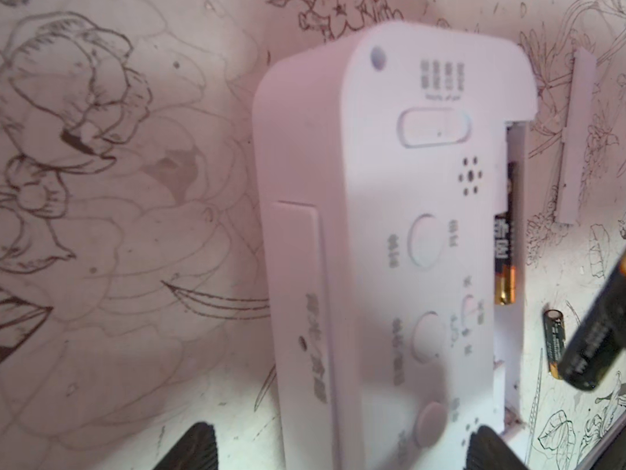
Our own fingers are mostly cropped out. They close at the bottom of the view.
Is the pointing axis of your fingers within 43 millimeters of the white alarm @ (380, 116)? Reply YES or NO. NO.
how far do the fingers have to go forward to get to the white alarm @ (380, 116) 1.9 centimeters.
